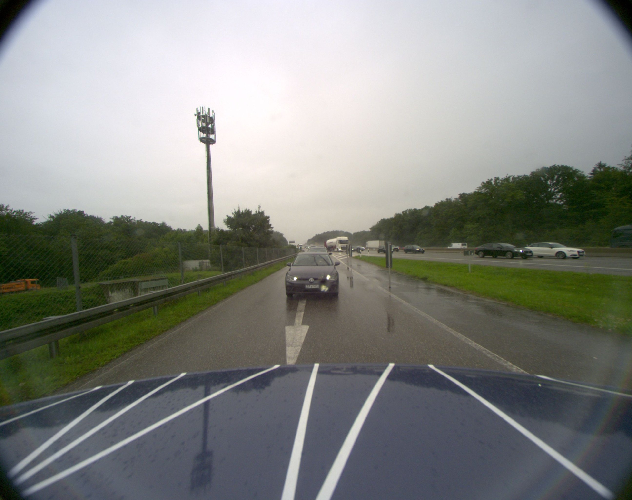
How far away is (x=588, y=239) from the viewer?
59647mm

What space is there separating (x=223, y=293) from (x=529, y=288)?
11.4 m

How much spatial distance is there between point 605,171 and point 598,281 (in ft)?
350

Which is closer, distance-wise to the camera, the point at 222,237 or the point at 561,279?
the point at 561,279

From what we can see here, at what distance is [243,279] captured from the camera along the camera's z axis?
1160 centimetres

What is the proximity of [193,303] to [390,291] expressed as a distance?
672cm

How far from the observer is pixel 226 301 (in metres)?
7.55

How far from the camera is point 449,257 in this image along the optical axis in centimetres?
2284

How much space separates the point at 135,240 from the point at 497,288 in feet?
331

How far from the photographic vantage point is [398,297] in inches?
288

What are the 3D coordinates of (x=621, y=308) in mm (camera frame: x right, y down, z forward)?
(7737, 1412, 5638)

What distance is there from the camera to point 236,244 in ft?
78.2

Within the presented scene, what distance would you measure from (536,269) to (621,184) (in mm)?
87873

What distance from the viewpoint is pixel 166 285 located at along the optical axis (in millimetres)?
40324

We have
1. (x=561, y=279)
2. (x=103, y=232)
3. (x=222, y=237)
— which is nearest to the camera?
(x=561, y=279)

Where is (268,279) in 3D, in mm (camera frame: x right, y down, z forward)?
(-2787, 1537, 12630)

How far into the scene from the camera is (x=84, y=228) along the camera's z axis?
63.0 m

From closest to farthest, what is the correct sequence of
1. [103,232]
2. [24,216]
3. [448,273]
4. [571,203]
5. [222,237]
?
[448,273] → [222,237] → [24,216] → [103,232] → [571,203]

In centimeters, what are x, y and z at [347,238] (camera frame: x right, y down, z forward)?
(762, -354, 5667)

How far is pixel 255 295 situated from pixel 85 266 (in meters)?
81.0

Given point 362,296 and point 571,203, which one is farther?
point 571,203

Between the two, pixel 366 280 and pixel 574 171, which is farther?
pixel 574 171

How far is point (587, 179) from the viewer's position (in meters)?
74.3
